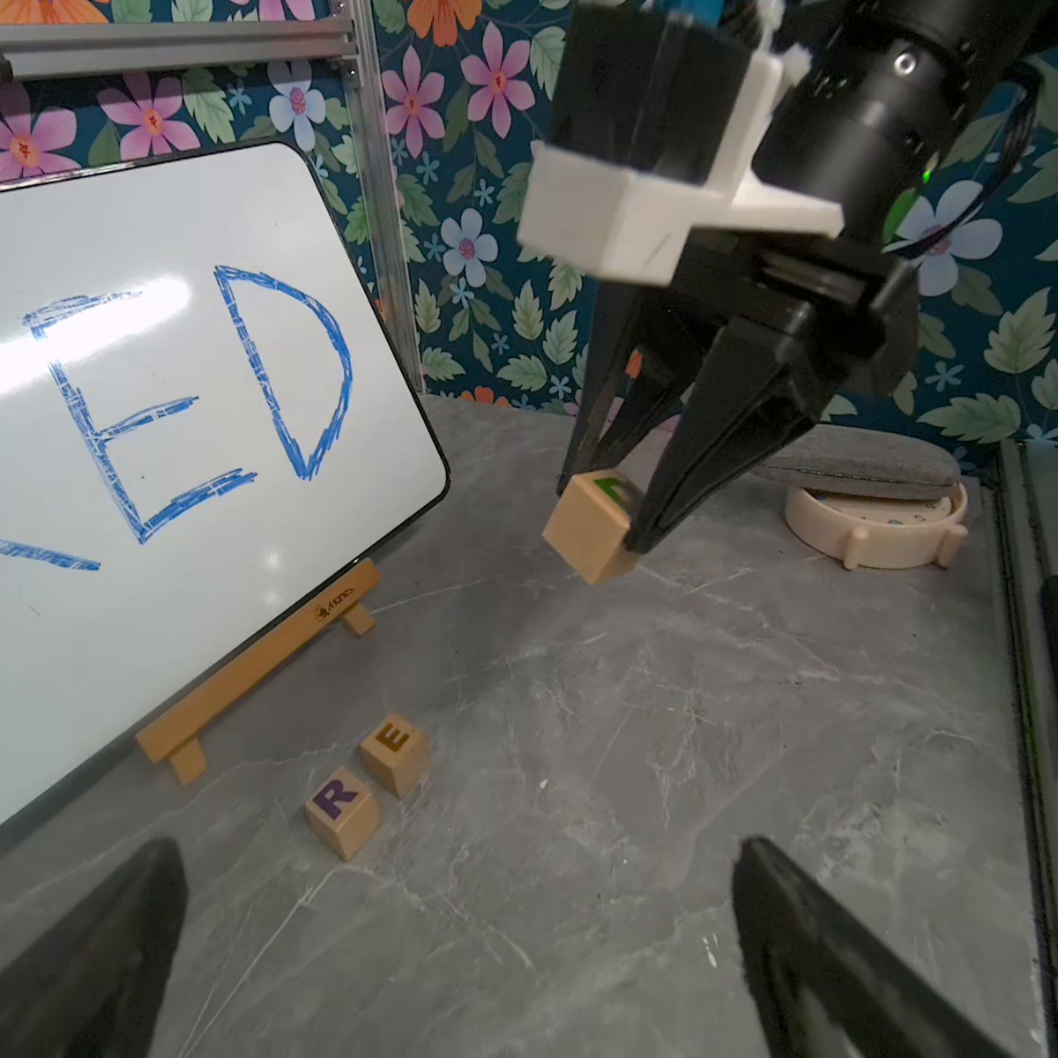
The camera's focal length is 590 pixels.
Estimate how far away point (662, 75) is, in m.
0.119
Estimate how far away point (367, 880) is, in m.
0.332
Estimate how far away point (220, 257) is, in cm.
42.6
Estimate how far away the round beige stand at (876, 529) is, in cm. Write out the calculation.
Physical size ≈ 5.6 cm
Opposite edges: (876, 499), (878, 566)
Apparent size = √((878 − 876)² + (566 − 499)²) = 67 px
Distance from the camera = focal length × physical size ÷ apparent size = 590 × 5.6 ÷ 67 = 49.3 cm
